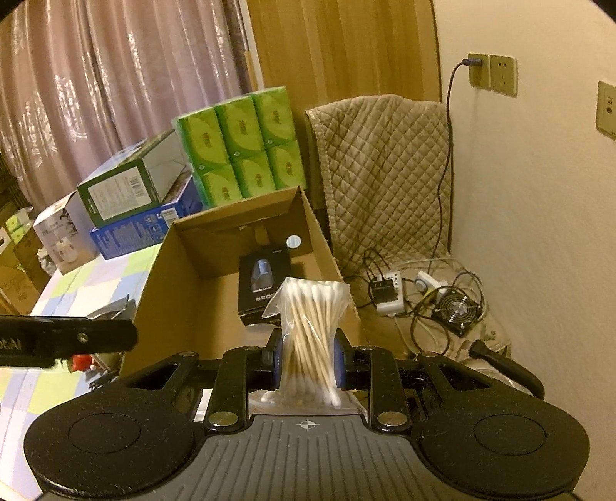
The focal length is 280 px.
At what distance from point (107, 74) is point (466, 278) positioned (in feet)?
6.313

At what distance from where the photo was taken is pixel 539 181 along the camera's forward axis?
0.441 m

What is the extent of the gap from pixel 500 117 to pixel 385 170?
0.354 meters

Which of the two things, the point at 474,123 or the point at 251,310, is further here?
the point at 474,123

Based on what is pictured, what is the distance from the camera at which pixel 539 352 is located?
52.1 cm

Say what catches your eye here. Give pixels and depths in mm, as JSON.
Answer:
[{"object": "quilted chair", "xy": [385, 173], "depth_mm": 748}, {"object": "black product box", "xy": [262, 285], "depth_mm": 395}, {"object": "open cardboard box", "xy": [173, 285], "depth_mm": 373}, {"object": "small fan", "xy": [456, 310], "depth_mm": 694}]

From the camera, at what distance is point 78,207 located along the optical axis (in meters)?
0.606

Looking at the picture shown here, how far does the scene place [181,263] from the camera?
42.2 centimetres

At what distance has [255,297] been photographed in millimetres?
380

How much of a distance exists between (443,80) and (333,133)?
1.292 feet

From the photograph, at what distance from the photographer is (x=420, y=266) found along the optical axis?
2.850ft

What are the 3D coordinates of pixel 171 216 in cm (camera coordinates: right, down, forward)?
(-30.7, -11.5, 59.9)

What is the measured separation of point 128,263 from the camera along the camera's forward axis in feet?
1.977

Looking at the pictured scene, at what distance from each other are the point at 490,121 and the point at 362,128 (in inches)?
13.19

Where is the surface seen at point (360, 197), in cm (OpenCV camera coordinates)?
(14.7, -19.1, 76.5)

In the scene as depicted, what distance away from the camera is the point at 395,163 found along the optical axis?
737 mm

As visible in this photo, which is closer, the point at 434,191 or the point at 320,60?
the point at 320,60
